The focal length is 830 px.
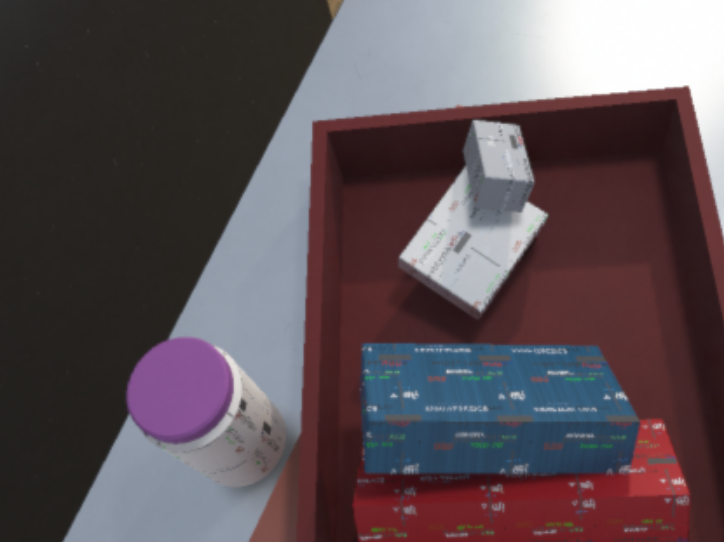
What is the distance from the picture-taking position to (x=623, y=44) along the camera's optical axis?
2.467ft

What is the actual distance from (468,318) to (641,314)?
0.437 feet

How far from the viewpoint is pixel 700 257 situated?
0.596 m

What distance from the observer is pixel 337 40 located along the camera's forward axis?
2.663ft

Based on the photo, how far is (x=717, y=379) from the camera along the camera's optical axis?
576 millimetres

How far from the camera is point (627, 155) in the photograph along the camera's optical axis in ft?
2.283

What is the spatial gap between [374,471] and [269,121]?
826 millimetres

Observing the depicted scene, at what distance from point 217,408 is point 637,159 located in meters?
0.410

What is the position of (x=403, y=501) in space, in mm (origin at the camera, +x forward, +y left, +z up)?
(511, -26, -141)

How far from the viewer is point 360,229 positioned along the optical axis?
710 millimetres

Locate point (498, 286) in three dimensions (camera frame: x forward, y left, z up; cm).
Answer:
(61.8, -10.2, -1.2)

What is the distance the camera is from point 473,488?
51.3 cm

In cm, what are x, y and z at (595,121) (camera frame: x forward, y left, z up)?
(65.5, -18.8, 12.1)

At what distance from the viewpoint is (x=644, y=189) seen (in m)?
0.680

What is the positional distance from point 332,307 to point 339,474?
12.6 centimetres

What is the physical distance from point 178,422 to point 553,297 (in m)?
0.308

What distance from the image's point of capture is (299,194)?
74.1cm
